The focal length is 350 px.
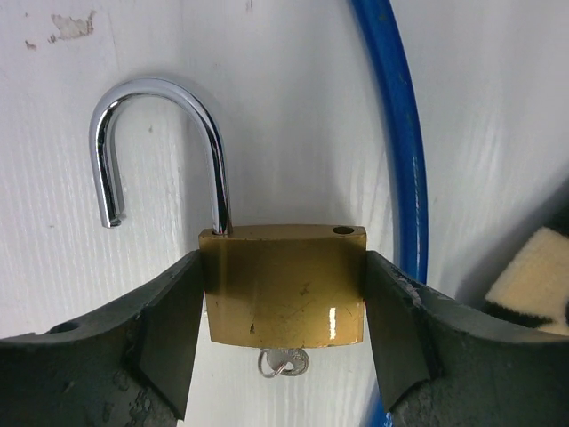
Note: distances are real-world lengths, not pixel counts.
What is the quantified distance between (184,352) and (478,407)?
0.086 meters

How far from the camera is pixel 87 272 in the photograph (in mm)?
158

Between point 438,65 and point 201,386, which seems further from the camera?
point 201,386

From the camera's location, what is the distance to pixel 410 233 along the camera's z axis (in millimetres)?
153

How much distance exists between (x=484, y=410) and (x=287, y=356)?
12.3 centimetres

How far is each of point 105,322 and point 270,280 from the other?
69 mm

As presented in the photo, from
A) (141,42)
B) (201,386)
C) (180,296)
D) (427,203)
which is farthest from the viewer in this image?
(201,386)

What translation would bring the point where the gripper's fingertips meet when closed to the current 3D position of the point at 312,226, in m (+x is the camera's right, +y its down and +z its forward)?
(0.012, -0.013, 0.002)

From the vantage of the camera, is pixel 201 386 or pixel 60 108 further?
pixel 201 386

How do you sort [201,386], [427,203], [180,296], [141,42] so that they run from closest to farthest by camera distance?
[180,296] → [141,42] → [427,203] → [201,386]

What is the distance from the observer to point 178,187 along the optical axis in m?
0.148

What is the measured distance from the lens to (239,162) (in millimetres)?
146

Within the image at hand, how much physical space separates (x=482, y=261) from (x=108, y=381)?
0.531 feet

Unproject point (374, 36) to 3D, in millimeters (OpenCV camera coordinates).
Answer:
(31, -65, 128)

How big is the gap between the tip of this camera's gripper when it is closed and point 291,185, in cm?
3.1

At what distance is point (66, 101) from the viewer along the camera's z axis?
13.5cm

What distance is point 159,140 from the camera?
141 millimetres

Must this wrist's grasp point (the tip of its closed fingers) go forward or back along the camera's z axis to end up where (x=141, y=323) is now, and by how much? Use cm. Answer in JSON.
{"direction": "back", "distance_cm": 6.8}

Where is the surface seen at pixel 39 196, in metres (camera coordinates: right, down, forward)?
(-0.107, -0.007, 0.146)

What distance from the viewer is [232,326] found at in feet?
0.471

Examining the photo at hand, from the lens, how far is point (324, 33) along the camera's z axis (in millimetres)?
131

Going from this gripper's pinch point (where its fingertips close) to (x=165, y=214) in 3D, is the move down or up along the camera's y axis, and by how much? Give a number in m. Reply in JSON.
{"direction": "up", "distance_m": 0.018}

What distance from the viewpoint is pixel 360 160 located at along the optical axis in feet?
0.485

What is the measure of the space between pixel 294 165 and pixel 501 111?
90mm

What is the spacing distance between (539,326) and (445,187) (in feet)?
0.222

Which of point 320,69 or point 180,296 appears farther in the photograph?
point 320,69

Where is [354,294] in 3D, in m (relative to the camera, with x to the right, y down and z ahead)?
(0.026, 0.033, 0.141)
